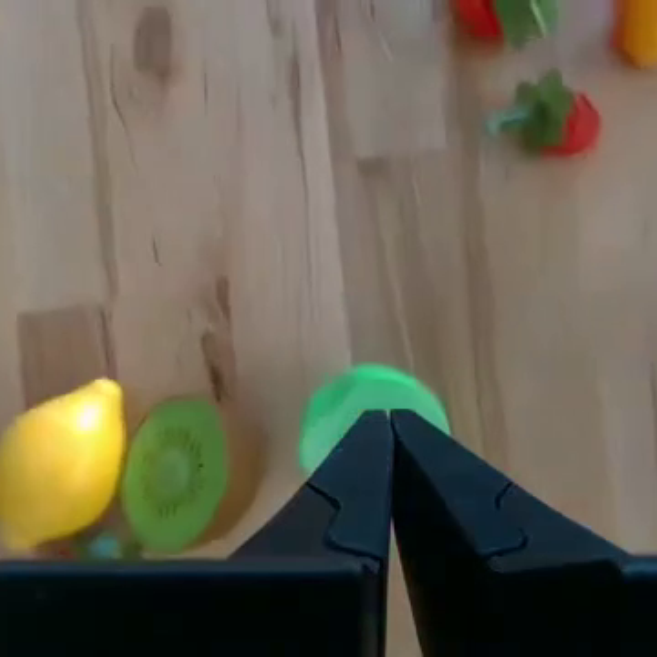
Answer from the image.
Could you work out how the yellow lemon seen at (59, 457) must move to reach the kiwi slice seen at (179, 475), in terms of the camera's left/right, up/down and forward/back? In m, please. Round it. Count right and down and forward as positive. (0.04, 0.00, 0.00)
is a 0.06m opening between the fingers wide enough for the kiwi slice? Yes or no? yes
